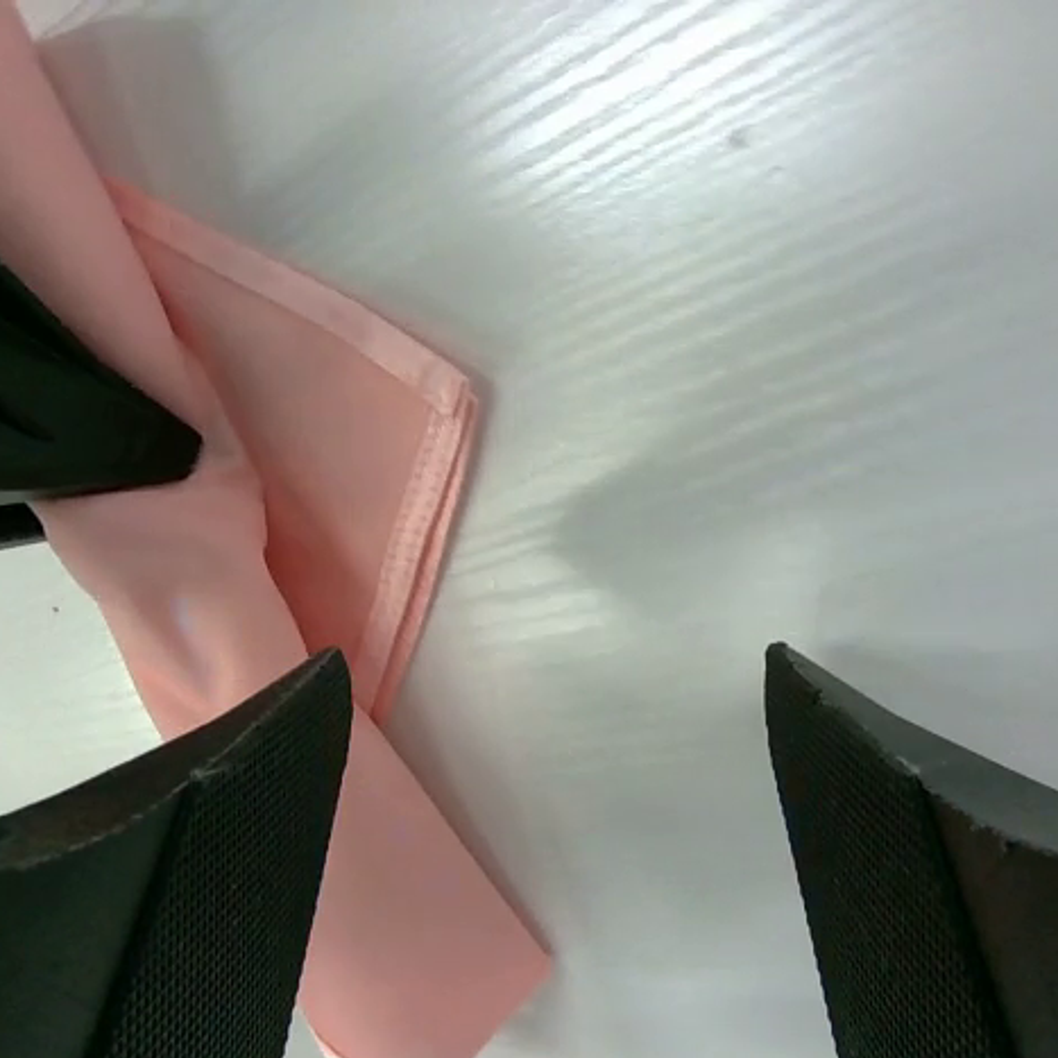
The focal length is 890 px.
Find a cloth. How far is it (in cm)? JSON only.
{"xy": [300, 542], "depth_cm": 20.8}
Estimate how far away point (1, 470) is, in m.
0.163
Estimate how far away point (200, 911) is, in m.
0.090
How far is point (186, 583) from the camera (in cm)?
18.6
